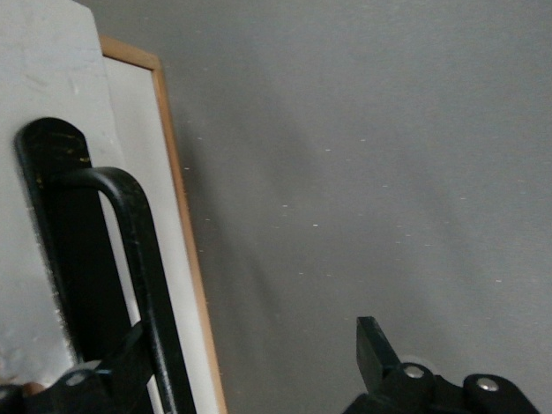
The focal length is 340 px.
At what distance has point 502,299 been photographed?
0.813 feet

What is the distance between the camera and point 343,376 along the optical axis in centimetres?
29.6

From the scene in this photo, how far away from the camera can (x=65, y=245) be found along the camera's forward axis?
0.468 ft

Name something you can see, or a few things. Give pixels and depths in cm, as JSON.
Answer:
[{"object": "handle", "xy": [140, 253], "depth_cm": 12.5}]

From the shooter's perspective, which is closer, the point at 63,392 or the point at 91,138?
the point at 63,392

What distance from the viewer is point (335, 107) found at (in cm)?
25.4

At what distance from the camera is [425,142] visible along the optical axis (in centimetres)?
24.1

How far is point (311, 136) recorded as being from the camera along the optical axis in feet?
0.86

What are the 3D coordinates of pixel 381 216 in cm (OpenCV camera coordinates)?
(8.1, 0.7, 26.0)

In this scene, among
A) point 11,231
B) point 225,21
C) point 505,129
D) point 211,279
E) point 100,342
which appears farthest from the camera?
point 211,279

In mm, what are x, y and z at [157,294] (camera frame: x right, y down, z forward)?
(-45, 34, 130)

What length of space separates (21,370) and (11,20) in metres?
0.13

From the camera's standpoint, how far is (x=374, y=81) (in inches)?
9.56

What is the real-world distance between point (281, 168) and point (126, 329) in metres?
0.16

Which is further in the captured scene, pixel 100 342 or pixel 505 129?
pixel 505 129

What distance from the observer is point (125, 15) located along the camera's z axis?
283 mm

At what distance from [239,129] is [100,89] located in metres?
0.12

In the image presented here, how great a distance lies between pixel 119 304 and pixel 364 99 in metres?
0.20
